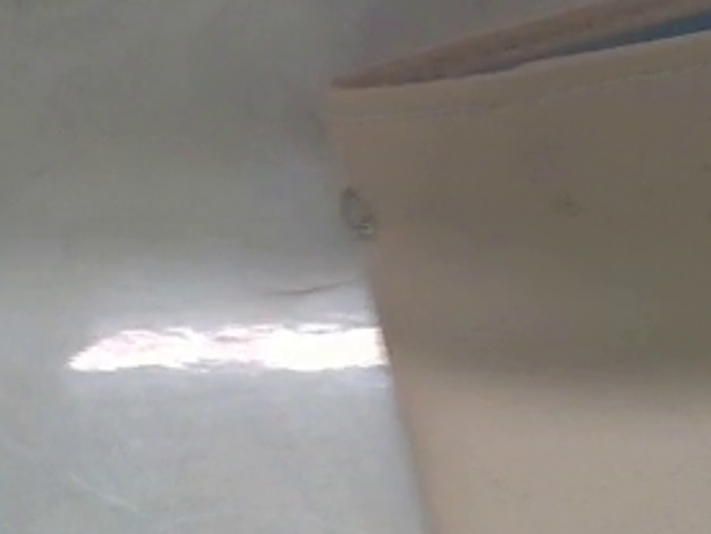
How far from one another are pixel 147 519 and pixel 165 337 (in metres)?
0.030

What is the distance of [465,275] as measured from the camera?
121 mm

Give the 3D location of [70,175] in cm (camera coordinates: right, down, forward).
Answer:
(-3.8, -1.2, 13.2)

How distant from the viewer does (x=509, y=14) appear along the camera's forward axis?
0.123 metres

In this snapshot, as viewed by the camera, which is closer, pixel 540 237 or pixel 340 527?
pixel 540 237

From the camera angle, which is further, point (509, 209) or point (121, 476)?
point (121, 476)

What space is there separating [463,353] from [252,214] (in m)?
0.033

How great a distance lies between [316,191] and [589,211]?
0.118 ft

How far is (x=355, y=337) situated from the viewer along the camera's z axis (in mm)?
139

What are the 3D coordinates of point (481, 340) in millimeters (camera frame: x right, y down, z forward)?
(15, 9, 124)

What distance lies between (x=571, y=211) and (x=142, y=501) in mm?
77

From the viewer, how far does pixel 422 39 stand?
0.124m

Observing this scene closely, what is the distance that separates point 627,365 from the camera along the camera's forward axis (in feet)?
0.401

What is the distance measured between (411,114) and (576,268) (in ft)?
0.086

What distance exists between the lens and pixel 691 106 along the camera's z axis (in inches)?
4.30

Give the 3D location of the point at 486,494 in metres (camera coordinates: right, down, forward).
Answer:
(0.017, 0.029, 0.132)

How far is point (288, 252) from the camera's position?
135mm

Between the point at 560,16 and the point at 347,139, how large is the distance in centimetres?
3.1

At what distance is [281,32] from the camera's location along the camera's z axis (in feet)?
0.409

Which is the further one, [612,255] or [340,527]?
[340,527]

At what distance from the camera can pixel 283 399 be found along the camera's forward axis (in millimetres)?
143
